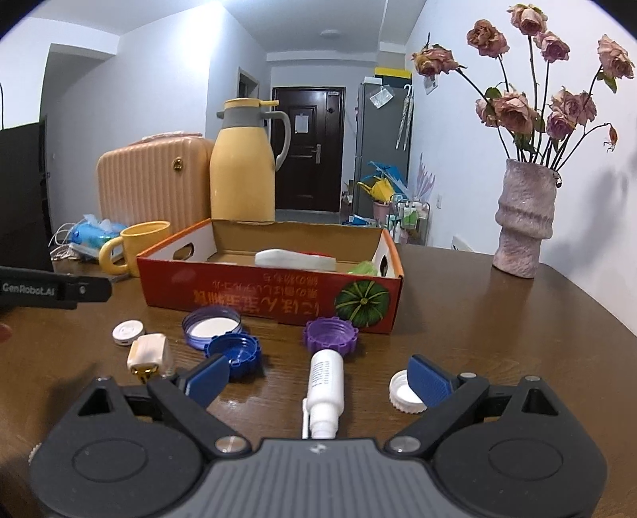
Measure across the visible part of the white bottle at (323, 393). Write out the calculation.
Real size ≈ 2.8 cm
Edges: (306, 393), (344, 394)
Size in the image = √((344 - 306)² + (394 - 393)²) = 38 px
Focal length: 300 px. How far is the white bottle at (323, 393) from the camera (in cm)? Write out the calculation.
Distance = focal length × real size / size in the image = 300 × 2.8 / 38 = 22.1 cm
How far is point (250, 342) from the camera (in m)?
0.274
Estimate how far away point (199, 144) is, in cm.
52.6
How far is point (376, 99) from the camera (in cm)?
254.1
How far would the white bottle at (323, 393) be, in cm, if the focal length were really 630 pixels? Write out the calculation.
Distance = focal length × real size / size in the image = 630 × 2.8 / 38 = 46.4 cm
